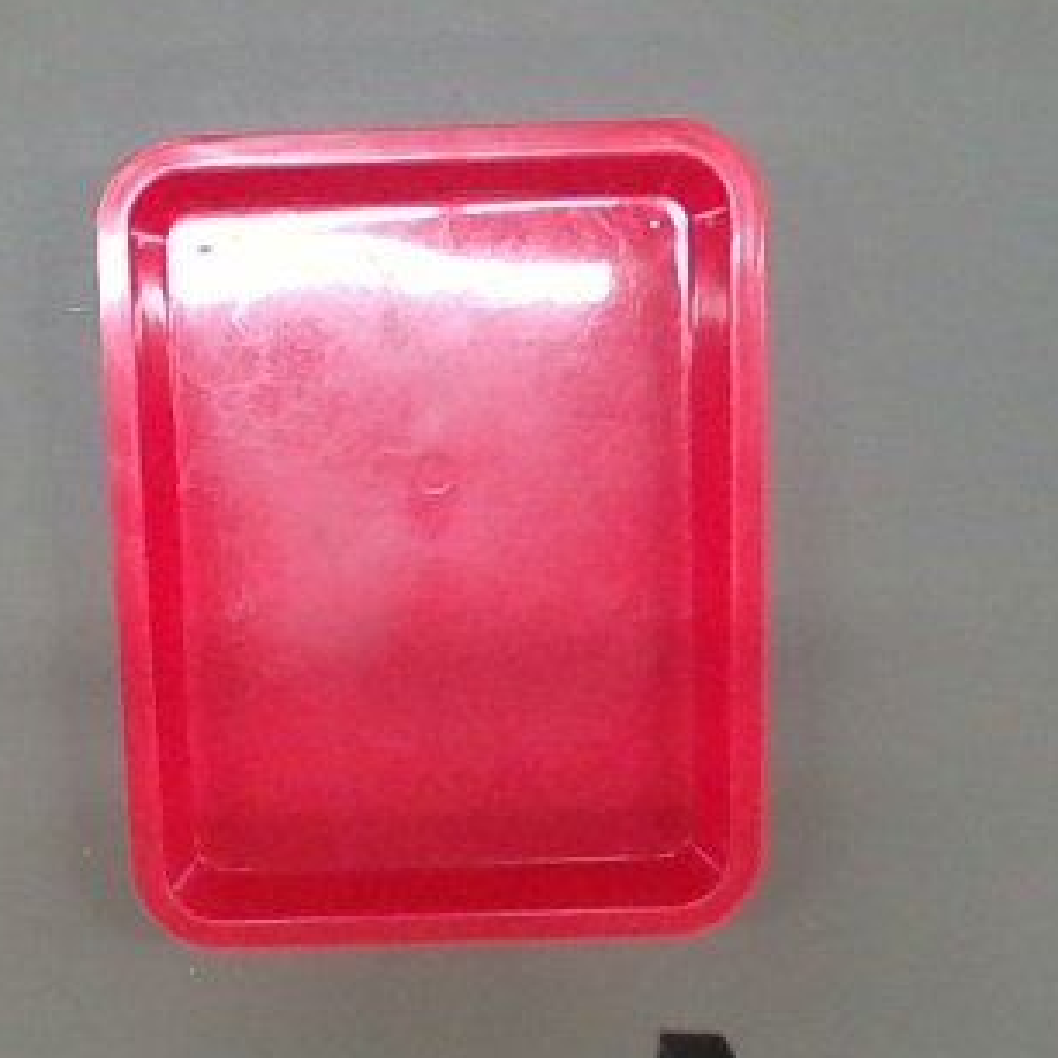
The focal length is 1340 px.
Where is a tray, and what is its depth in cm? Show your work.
Pixel: (437, 375)
Endpoints: (427, 129), (455, 937)
Size in pixels = √((455 − 427)² + (937 − 129)²) = 808 px
Physical size ≈ 32.8 cm
Distance = focal length × physical size ÷ size in pixels = 1340 × 32.8 ÷ 808 = 54.4 cm
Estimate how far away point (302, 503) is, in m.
0.566
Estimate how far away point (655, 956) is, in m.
0.590
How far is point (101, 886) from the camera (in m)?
0.590
